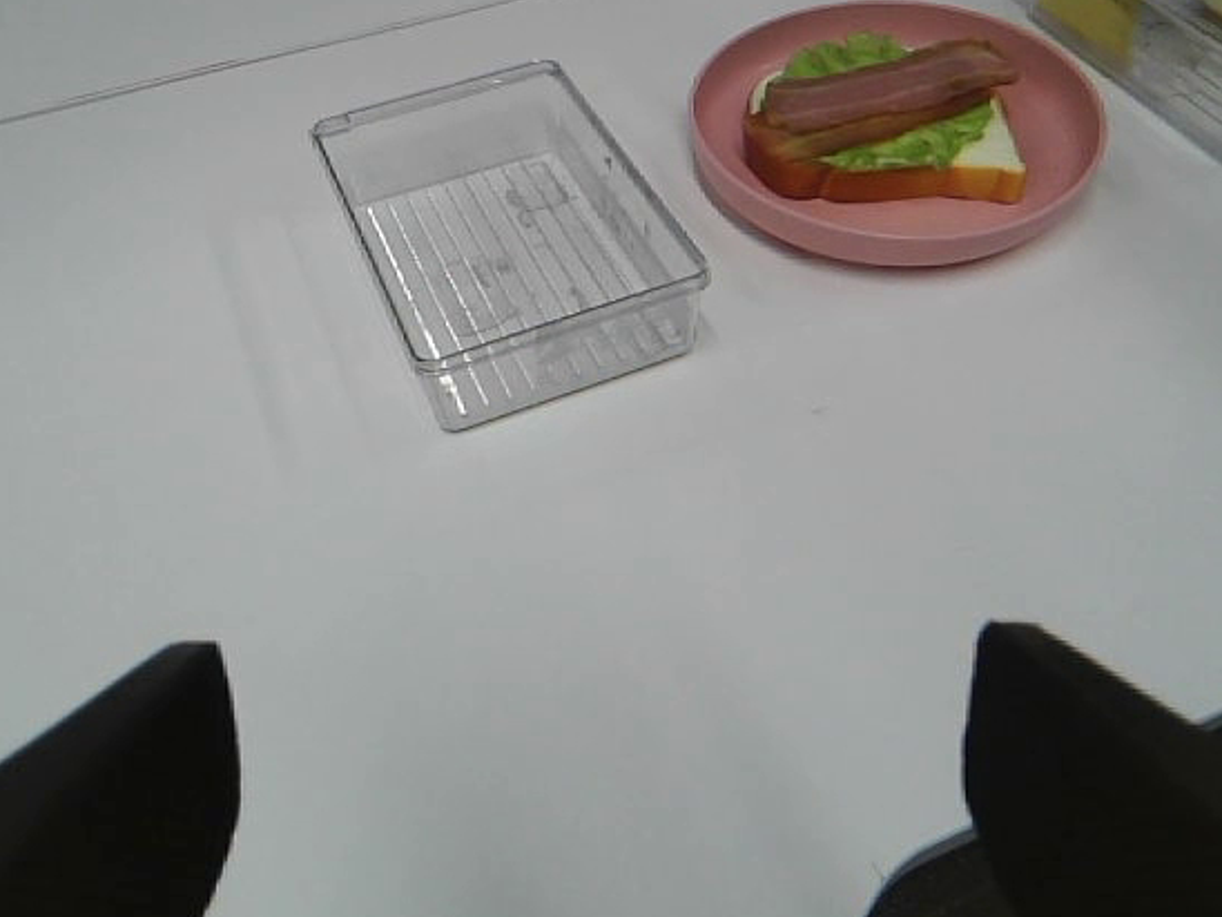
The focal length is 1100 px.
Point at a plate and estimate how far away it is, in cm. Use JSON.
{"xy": [1055, 110], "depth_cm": 58.3}
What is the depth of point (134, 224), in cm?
58.0
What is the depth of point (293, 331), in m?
0.522
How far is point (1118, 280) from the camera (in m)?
0.523
